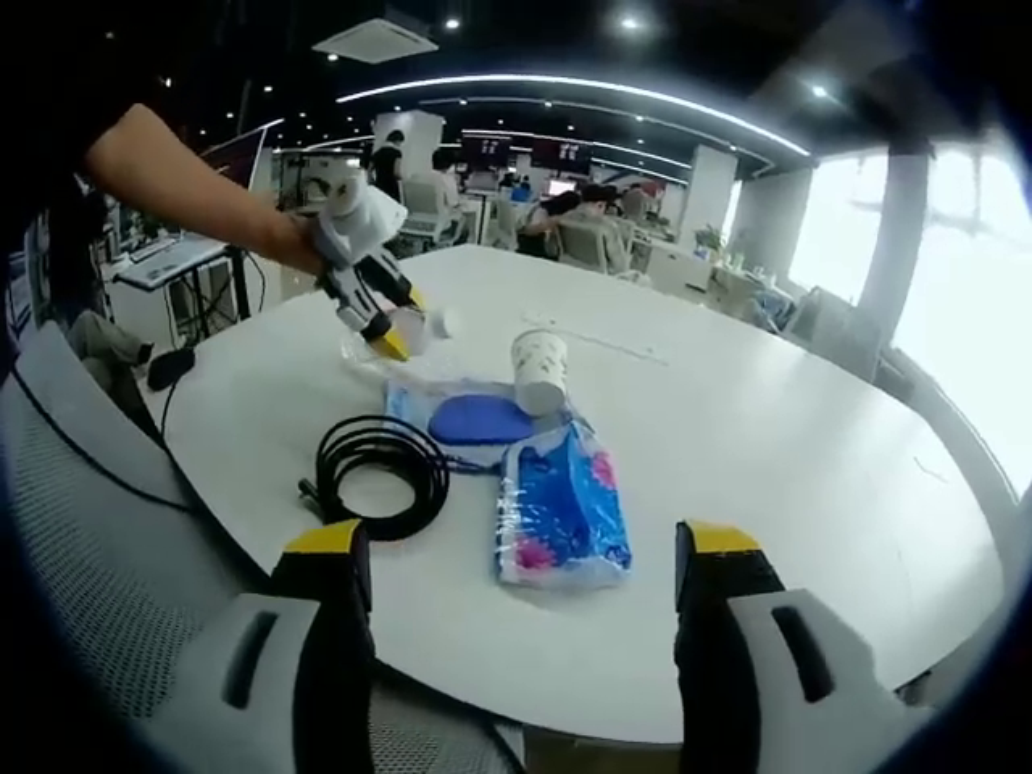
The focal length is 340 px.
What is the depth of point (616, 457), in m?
0.352
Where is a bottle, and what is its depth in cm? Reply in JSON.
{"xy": [413, 329], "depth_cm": 35.6}
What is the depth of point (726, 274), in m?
2.743
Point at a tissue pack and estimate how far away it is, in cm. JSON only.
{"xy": [561, 505], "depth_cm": 25.3}
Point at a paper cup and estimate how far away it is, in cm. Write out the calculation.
Location: (539, 371)
Opposite edges: (539, 329), (539, 418)
Size in the image = 418 - 329 = 89 px
Actual size ≈ 10.2 cm
Distance from the camera = focal length * actual size / size in the image = 340 * 10.2 / 89 = 39.0 cm
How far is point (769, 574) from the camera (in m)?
0.065
